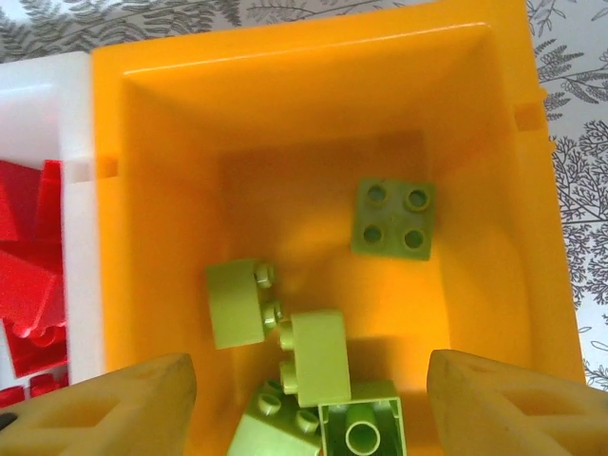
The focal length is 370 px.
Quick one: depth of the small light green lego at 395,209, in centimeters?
14.7 cm

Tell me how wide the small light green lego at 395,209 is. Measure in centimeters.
3.0 cm

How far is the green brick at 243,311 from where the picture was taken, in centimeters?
13.9 cm

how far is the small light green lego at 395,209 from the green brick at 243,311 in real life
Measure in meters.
0.071 m

